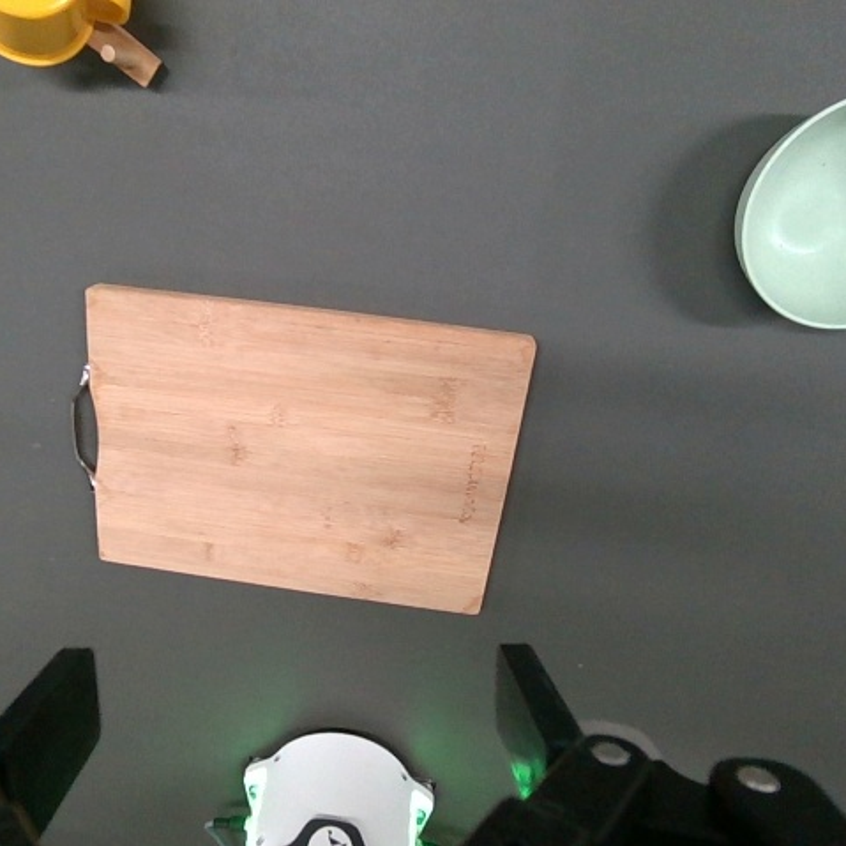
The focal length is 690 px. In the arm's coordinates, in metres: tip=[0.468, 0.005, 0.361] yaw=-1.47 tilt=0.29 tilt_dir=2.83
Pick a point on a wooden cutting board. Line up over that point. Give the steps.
Wooden cutting board: at (324, 451)
Where the gripper would land: (384, 346)
Offset right in the image ≈ -0.048 m
Offset up in the image ≈ -0.084 m
Image right, in the arm's axes = (cos(yaw), sin(yaw)) = (cos(-1.47), sin(-1.47)) = (0.101, -0.995)
Image up, in the arm's axes = (-sin(yaw), cos(yaw)) = (0.995, 0.101)
Move = offset right · image right + offset up · image up = -0.048 · (0.101, -0.995) + (-0.084) · (0.995, 0.101) = (-0.088, 0.039) m
New position = tip + move = (0.468, 0.005) + (-0.088, 0.039) = (0.380, 0.044) m
Distance to move = √((-0.088)² + 0.039²) = 0.096 m
Lined up before moving (within 0.02 m)? 0.096 ≥ 0.02, so no
